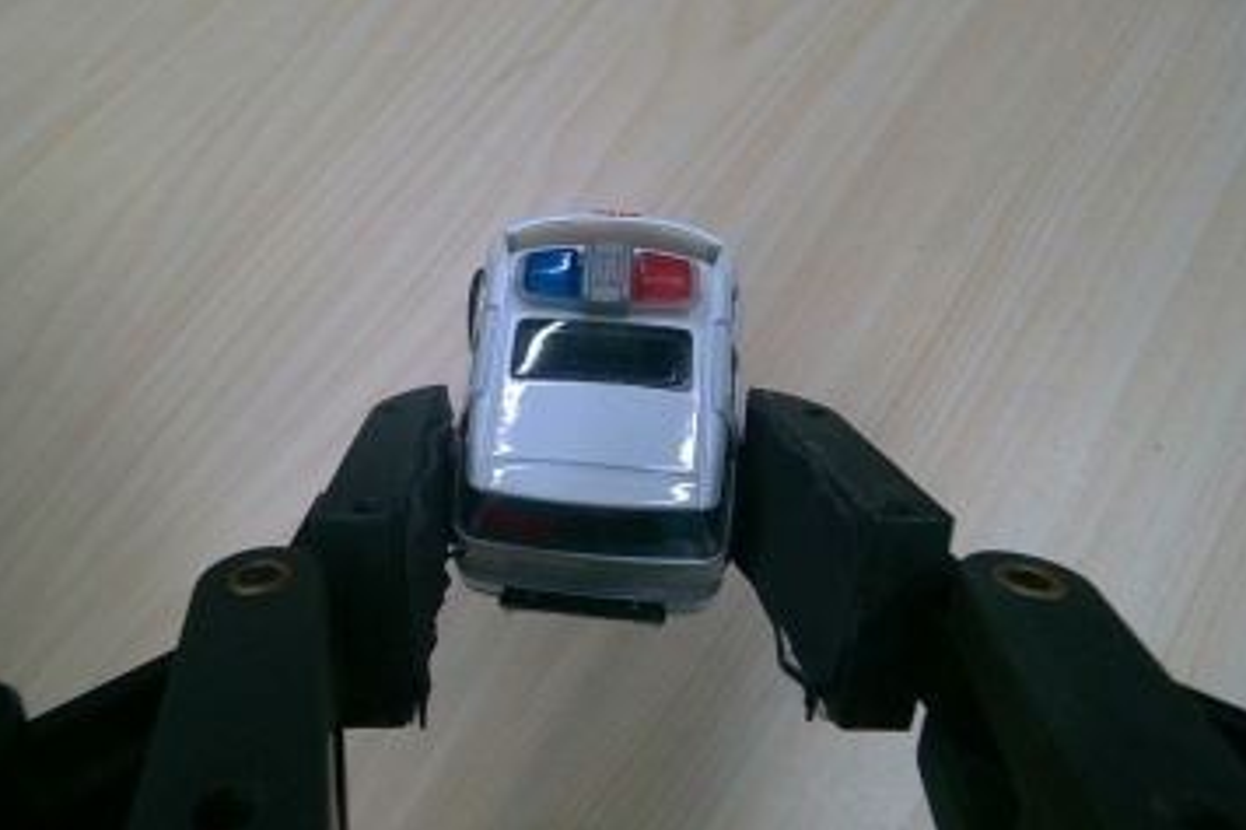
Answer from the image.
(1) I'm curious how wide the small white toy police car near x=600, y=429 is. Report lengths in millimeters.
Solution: 35
